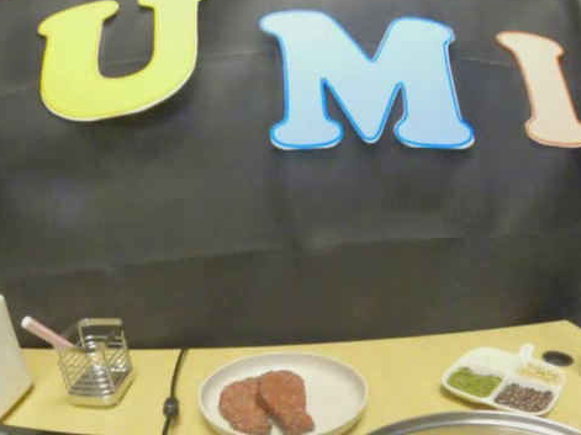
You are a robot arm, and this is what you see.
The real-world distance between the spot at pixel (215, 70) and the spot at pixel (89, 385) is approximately 61.2 cm.
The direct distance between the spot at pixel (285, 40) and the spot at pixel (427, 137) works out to 32.4 cm.
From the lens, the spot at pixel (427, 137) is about 69.3 cm away.
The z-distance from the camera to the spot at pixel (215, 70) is 65.2 cm.
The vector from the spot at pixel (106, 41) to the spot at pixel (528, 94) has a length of 84.3 cm.
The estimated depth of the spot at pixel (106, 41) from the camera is 62.6 cm.
